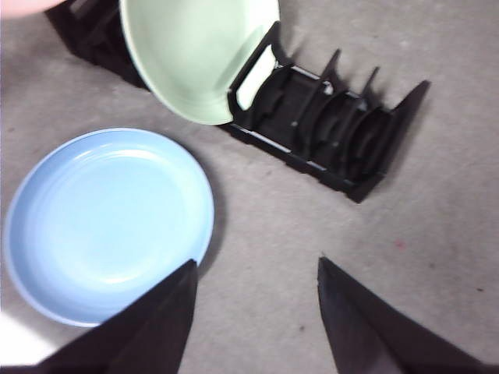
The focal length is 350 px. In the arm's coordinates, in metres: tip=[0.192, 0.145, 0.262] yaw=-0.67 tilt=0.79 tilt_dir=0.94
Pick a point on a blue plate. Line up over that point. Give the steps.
Blue plate: pixel (105, 222)
Where the gripper would land: (263, 317)
Error right in the picture ~ -0.163 m
Error up in the picture ~ 0.090 m
Picture right, in the arm's axes = (cos(yaw), sin(yaw)) = (cos(-0.67), sin(-0.67)) = (0.784, -0.621)
Picture up, in the arm's axes = (-sin(yaw), cos(yaw)) = (0.621, 0.784)
Move = error right * picture right + error up * picture up = -0.163 * (0.784, -0.621) + 0.090 * (0.621, 0.784) = (-0.072, 0.172) m
New position = tip + move = (0.192, 0.145) + (-0.072, 0.172) = (0.120, 0.317) m
Distance to move = sqrt((-0.072)**2 + 0.172**2) = 0.186 m
Lined up to begin with (within 0.02 m)? 0.186 >= 0.02, so no
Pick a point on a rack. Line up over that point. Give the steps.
Rack: pixel (327, 132)
Where the gripper would land: (263, 317)
Error right in the picture ~ 0.073 m
Error up in the picture ~ 0.197 m
Picture right, in the arm's axes = (cos(yaw), sin(yaw)) = (cos(-0.67), sin(-0.67)) = (0.784, -0.621)
Picture up, in the arm's axes = (-sin(yaw), cos(yaw)) = (0.621, 0.784)
Move = error right * picture right + error up * picture up = 0.073 * (0.784, -0.621) + 0.197 * (0.621, 0.784) = (0.180, 0.109) m
New position = tip + move = (0.192, 0.145) + (0.180, 0.109) = (0.372, 0.254) m
Distance to move = sqrt(0.180**2 + 0.109**2) = 0.210 m
Lined up to begin with (within 0.02 m)? 0.210 >= 0.02, so no
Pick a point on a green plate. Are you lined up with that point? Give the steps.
Green plate: pixel (199, 51)
Where the gripper would land: (263, 317)
Error right in the picture ~ -0.068 m
Error up in the picture ~ 0.261 m
Picture right, in the arm's axes = (cos(yaw), sin(yaw)) = (cos(-0.67), sin(-0.67)) = (0.784, -0.621)
Picture up, in the arm's axes = (-sin(yaw), cos(yaw)) = (0.621, 0.784)
Move = error right * picture right + error up * picture up = -0.068 * (0.784, -0.621) + 0.261 * (0.621, 0.784) = (0.109, 0.247) m
New position = tip + move = (0.192, 0.145) + (0.109, 0.247) = (0.301, 0.392) m
Distance to move = sqrt(0.109**2 + 0.247**2) = 0.270 m
Lined up (within 0.02 m)? 0.270 >= 0.02, so no
